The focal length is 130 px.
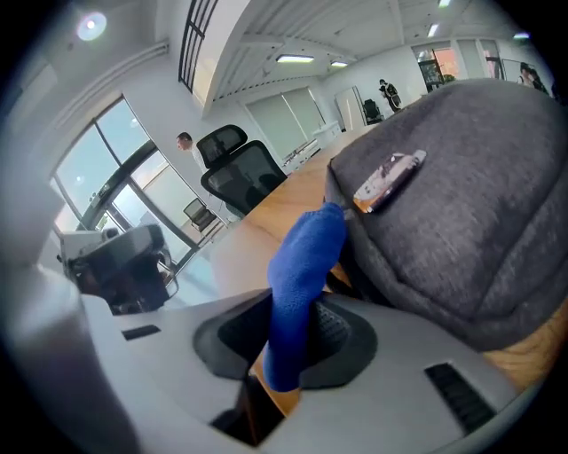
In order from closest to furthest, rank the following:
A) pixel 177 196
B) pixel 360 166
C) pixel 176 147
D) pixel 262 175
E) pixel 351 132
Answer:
pixel 360 166 < pixel 351 132 < pixel 262 175 < pixel 176 147 < pixel 177 196

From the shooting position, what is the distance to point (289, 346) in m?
0.077

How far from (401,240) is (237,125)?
413.0 cm

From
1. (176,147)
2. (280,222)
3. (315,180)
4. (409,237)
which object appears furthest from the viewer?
(176,147)

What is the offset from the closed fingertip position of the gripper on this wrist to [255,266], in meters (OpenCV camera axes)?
(-0.052, 0.032, 0.152)

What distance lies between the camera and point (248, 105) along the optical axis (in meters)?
3.041

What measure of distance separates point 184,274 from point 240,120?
13.682ft

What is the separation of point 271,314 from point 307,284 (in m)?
0.036

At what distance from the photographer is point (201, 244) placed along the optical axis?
3.176m

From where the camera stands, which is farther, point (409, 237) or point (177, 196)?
point (177, 196)

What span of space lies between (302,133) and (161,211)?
4.950m

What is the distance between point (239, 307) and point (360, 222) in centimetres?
12.2

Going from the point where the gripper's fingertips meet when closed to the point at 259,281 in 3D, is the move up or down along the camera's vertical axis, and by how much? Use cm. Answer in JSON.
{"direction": "down", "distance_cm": 4.8}

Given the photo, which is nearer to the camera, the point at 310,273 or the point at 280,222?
the point at 310,273

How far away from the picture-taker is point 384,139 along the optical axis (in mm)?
124

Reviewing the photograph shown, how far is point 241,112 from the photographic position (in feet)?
9.675

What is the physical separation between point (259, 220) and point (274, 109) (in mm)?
4794

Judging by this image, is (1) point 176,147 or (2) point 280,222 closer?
(2) point 280,222

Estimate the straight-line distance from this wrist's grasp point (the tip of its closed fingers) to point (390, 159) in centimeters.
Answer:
17.2

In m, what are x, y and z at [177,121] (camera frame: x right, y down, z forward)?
(-2.458, -2.373, 2.129)

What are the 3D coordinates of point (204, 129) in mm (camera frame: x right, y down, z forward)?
(-1922, -2259, 2543)

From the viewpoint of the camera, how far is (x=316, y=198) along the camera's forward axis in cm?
32.7

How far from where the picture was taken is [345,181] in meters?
0.165

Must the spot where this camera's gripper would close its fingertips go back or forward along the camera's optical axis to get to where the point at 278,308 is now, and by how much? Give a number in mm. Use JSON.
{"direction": "back", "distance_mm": 21}

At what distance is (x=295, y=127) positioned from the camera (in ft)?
13.275

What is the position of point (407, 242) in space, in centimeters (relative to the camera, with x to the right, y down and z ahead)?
(8.1, 1.2, 7.0)

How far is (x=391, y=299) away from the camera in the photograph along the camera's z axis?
0.215 ft
